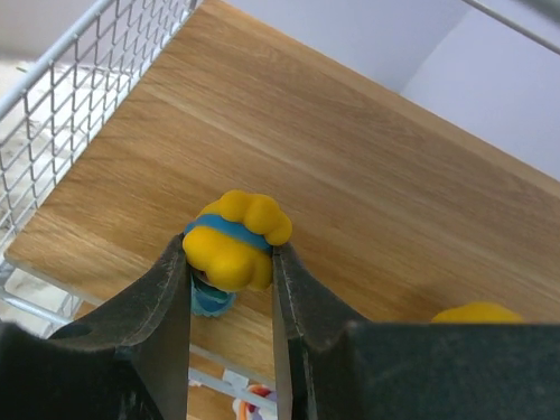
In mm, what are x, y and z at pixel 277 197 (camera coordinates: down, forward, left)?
(-6, 205, 1)

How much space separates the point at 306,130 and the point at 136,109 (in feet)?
0.286

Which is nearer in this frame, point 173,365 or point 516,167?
point 173,365

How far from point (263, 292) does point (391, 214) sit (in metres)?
0.083

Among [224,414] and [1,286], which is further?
[224,414]

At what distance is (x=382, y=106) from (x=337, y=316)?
204 millimetres

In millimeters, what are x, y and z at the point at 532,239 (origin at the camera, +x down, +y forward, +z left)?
(16, 256, -142)

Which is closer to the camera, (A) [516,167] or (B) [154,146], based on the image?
(B) [154,146]

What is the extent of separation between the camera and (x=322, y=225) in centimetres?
20.7

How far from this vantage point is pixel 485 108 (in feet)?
1.835

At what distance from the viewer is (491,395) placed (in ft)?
0.106

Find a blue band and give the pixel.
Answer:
(239,229)

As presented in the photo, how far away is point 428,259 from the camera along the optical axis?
0.221m

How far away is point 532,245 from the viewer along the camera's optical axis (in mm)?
254

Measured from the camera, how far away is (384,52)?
61.7 cm

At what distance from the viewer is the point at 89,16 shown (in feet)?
0.417

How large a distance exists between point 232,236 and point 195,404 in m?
0.293

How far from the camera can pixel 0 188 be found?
39.9 centimetres
